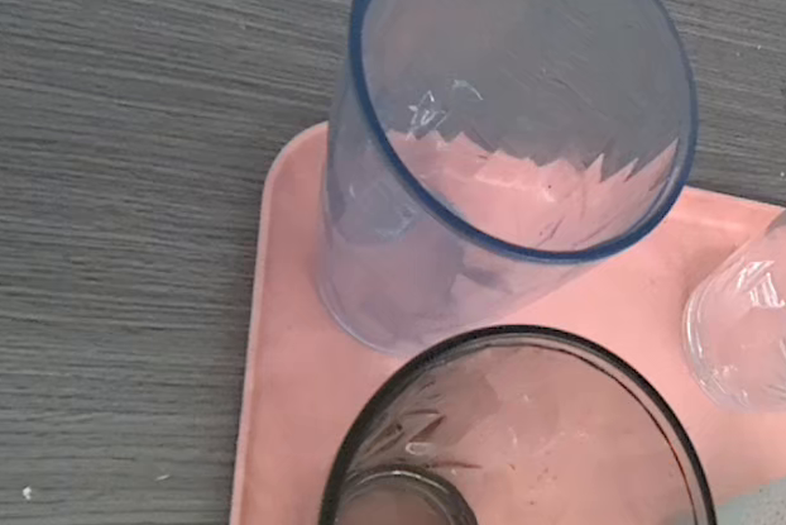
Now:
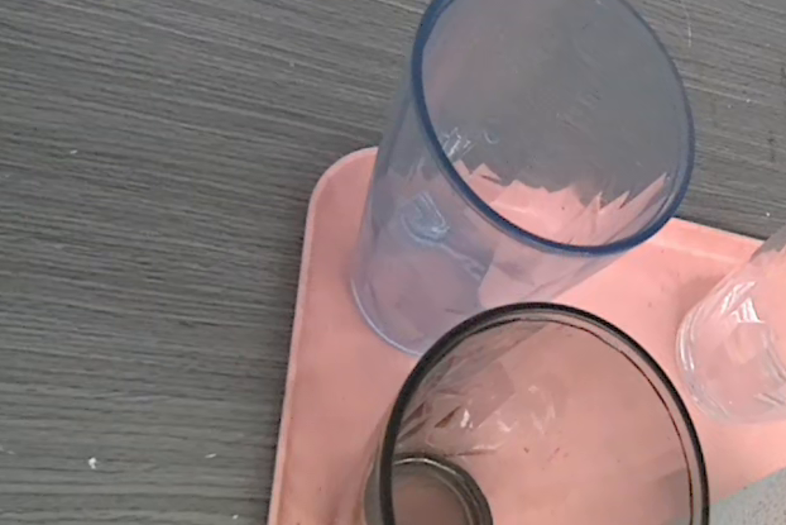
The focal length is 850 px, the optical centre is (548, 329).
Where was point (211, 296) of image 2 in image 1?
[158, 297]
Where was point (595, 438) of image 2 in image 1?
[587, 464]
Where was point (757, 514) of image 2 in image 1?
out of view
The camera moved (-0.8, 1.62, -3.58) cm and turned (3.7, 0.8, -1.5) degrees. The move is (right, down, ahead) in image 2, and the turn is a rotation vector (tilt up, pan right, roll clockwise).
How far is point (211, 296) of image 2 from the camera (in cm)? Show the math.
Match in image 1: (158, 297)
Lens distortion: small
With the camera's turn undone = (158, 297) rotated by (-3.7, -0.8, 1.5) degrees = (144, 341)
Parallax in x = 144 - 211 = -67 px
Pixels from centre = 144 - 548 = -404 px
Depth = (focal length * move right - pixels from centre * move ahead) / parallax = (850 * (-0.8) - (-404) * (-3.58)) / (-67) = (-680 - 1446.32) / (-67) = -2126.32 / (-67) = 31.7 cm
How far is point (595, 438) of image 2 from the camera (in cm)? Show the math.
Match in image 1: (587, 464)
Lens distortion: small, but non-square pixels can throw off triangulation
Estimated depth: about 24.9 cm
